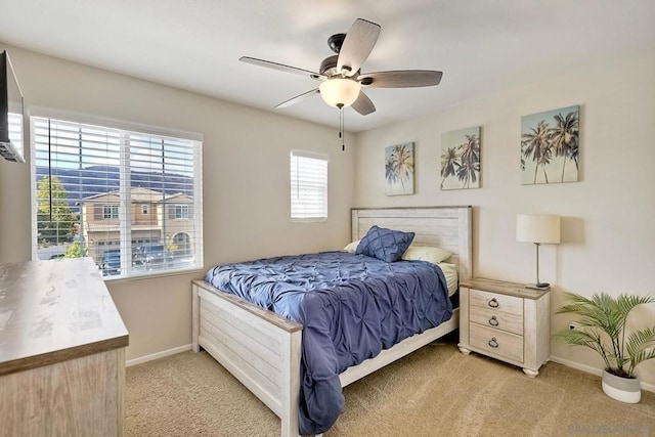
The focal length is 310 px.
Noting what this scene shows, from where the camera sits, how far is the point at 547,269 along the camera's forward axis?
2.76 metres

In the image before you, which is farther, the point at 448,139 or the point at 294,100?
the point at 448,139

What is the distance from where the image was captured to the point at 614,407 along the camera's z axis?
2.08 meters

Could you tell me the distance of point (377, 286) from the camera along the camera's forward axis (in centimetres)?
235

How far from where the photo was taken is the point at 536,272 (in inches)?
109

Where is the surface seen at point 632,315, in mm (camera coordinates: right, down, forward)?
(2309, 735, 2352)

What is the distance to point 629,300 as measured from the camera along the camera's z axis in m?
2.28

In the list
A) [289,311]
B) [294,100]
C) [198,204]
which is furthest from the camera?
[198,204]

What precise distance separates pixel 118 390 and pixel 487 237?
3.21 metres

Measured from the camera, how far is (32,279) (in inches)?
53.4

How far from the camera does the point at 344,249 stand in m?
4.26

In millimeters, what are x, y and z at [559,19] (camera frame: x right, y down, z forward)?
(1402, -1201, 1882)

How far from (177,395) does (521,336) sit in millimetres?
2692

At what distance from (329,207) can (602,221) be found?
9.13 feet

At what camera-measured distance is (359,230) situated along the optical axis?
14.4 feet

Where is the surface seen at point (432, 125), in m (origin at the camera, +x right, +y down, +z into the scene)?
(1.21, -1.08, 3.60)

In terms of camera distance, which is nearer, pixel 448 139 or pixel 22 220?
pixel 22 220

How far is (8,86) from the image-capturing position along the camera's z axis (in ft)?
4.41

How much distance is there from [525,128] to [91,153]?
3.73 meters

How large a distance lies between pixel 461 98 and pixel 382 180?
1.38 meters

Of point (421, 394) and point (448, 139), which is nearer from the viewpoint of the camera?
point (421, 394)

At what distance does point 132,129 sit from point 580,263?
154 inches

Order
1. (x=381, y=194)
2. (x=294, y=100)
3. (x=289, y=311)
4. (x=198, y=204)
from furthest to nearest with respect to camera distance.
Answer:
(x=381, y=194)
(x=198, y=204)
(x=294, y=100)
(x=289, y=311)
